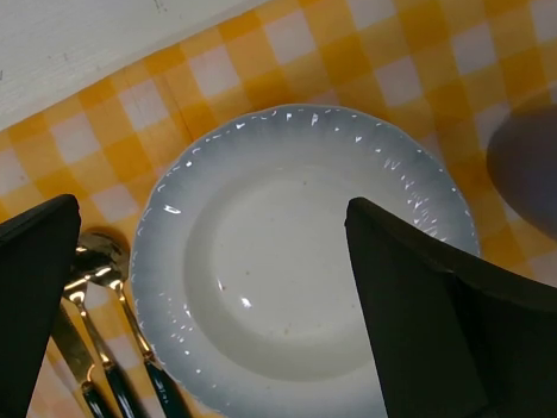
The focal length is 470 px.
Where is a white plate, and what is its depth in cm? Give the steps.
Pixel: (248, 306)
Endpoints: (209, 407), (375, 117)
Apparent span = √((375 − 209)² + (407 − 117)²) = 334 px
Physical span ≈ 20.5 cm
Depth = focal length × physical span / apparent span = 470 × 20.5 / 334 = 28.8 cm
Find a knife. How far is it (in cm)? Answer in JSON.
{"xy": [68, 341], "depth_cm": 32.9}
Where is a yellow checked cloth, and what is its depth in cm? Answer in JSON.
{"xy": [457, 26], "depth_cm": 28.0}
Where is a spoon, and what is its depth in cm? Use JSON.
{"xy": [100, 261], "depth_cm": 30.0}
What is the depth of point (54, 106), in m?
0.29
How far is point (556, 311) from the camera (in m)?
0.06
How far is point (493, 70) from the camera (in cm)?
28.7
